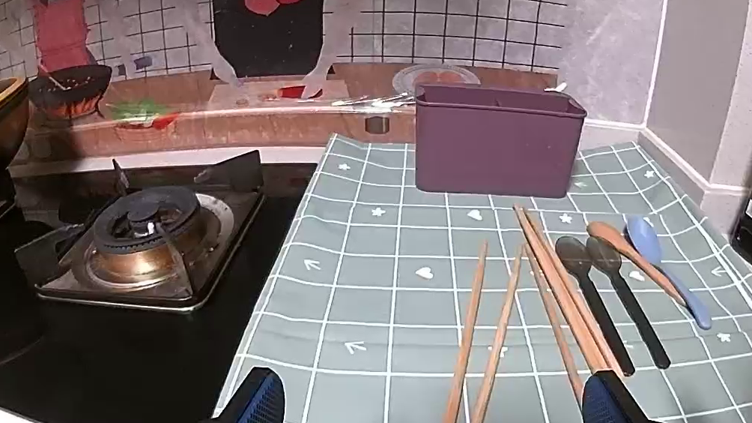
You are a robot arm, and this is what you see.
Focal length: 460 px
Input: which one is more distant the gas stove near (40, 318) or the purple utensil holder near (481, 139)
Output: the purple utensil holder
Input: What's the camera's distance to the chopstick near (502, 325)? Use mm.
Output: 339 millimeters
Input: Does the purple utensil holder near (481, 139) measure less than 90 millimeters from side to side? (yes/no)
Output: no
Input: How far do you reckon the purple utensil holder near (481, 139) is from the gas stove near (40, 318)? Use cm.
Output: 48.0 centimeters
